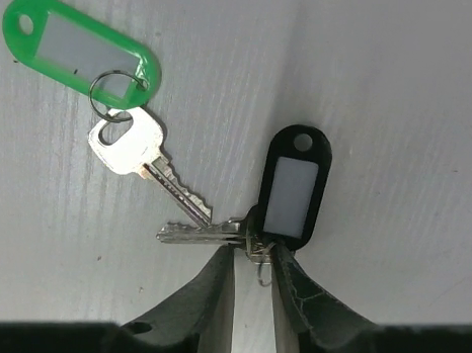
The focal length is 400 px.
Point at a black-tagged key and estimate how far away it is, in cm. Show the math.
Location: (300, 155)
Opposite edges: (279, 239), (307, 127)
Span in the image = sqrt((307 - 279)**2 + (239 - 127)**2) = 115 px
Actual span ~ 4.3 cm
Distance = focal length * actual span / span in the image = 400 * 4.3 / 115 = 15.0 cm
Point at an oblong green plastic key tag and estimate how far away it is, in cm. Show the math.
Location: (57, 39)
Opposite edges: (4, 13), (155, 90)
Span in the image = sqrt((155 - 4)**2 + (90 - 13)**2) = 169 px
Actual span ~ 5.0 cm
Distance = focal length * actual span / span in the image = 400 * 5.0 / 169 = 11.8 cm
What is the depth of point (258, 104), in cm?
13.3
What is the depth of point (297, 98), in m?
0.133
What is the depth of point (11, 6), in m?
0.119
